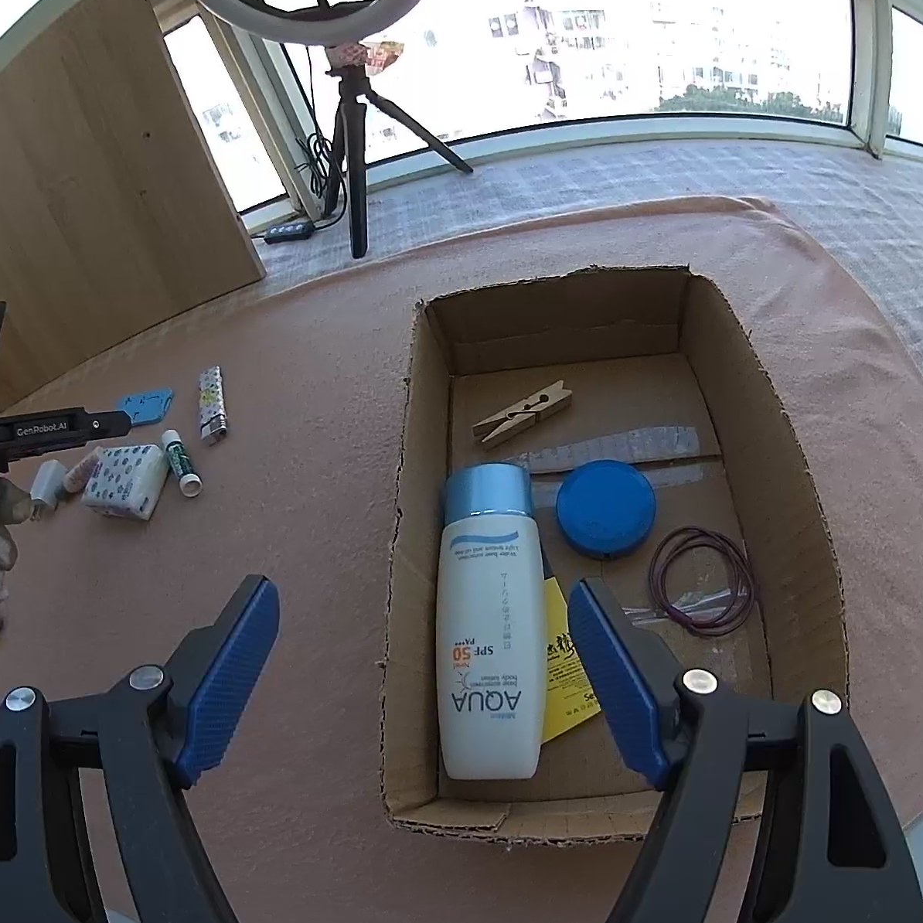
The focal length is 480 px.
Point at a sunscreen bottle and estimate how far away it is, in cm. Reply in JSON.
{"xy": [489, 632], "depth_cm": 18.0}
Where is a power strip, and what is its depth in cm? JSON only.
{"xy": [288, 232], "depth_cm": 49.9}
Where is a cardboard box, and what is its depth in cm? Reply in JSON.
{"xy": [798, 478], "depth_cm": 15.1}
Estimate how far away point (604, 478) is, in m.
0.22
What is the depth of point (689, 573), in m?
0.20
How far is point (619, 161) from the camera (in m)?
0.44
